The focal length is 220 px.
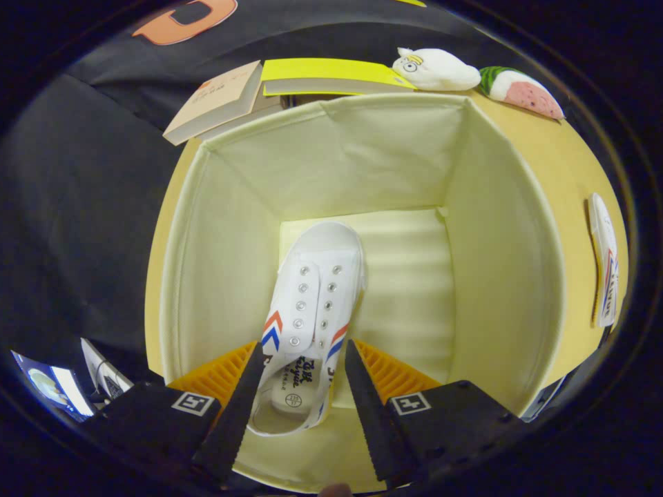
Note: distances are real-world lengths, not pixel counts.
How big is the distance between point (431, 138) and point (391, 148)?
3.2cm

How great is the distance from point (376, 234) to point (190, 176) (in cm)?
19.7

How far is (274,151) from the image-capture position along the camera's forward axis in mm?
142

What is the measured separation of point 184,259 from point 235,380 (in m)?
0.083

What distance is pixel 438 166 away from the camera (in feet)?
0.523

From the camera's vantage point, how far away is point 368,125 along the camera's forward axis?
0.121 meters

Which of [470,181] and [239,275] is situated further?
[239,275]

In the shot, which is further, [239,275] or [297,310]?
[297,310]

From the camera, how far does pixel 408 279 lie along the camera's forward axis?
22.6cm

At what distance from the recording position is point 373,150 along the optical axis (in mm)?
146

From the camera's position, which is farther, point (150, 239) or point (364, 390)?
point (150, 239)

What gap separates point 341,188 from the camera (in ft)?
0.661

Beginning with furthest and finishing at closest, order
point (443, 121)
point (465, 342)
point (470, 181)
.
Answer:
point (465, 342) → point (470, 181) → point (443, 121)

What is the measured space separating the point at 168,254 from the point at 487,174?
198 mm

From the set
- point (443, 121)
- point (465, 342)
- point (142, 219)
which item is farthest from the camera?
point (142, 219)

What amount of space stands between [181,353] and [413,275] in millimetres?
221

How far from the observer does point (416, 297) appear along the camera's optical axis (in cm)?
21.7

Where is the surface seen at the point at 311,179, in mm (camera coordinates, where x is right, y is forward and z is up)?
(-16, 183, 69)

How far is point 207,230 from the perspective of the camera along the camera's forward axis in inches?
5.08

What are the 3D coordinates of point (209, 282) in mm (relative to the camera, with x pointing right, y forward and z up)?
(-79, 128, -26)

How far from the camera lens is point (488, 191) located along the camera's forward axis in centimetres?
11.3

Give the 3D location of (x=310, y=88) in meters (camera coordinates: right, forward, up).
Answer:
(-0.022, 0.253, 0.285)

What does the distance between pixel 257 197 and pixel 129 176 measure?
0.679 m
